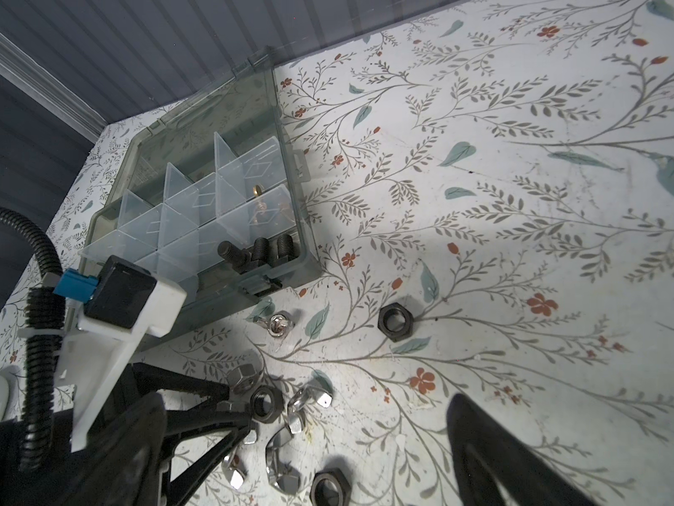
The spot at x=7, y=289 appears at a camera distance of 20 in.
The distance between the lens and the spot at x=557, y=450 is 7 in.
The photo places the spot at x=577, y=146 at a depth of 9 in.
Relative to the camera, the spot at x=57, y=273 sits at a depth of 6 in.
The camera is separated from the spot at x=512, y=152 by 10 in.
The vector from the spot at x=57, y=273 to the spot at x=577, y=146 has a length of 14 in.
